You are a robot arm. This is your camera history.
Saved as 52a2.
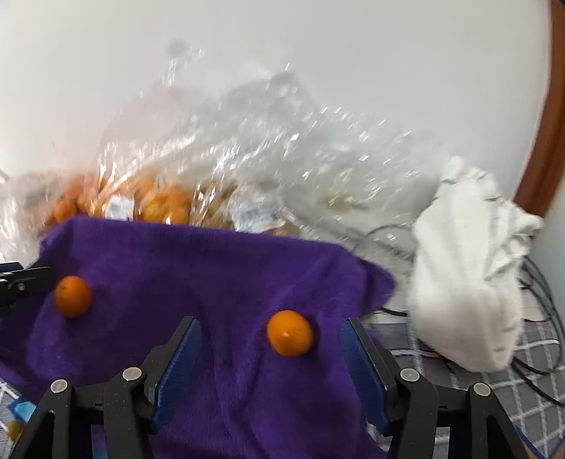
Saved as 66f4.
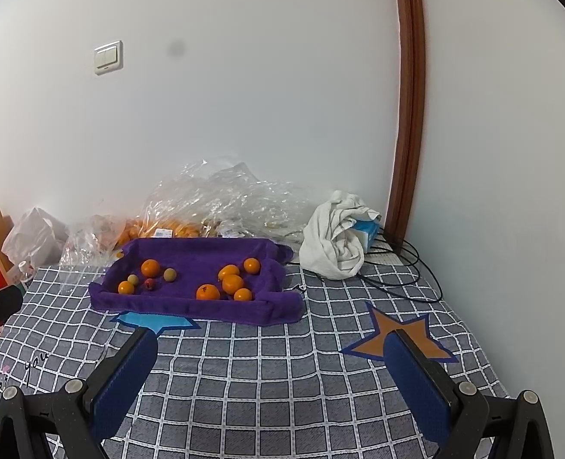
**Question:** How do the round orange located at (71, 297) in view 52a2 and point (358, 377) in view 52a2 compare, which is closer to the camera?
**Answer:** Should be point (358, 377) in view 52a2.

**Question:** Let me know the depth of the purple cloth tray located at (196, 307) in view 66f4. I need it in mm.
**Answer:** About 413 mm.

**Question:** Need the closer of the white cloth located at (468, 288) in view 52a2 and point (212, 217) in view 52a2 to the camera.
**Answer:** Closer: the white cloth located at (468, 288) in view 52a2

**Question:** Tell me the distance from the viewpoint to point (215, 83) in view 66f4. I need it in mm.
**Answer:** The depth is 579 mm.

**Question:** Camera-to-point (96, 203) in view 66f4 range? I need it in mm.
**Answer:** The camera is 677 mm from point (96, 203) in view 66f4.

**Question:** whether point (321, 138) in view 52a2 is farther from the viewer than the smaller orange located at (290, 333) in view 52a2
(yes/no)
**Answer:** Yes

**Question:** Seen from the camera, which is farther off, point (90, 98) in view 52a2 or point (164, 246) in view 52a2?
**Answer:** point (90, 98) in view 52a2

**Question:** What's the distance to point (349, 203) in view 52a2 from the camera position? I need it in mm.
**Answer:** Roughly 312 mm.

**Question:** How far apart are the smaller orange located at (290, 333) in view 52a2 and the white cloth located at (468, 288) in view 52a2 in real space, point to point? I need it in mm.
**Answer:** It comes to 145 mm.

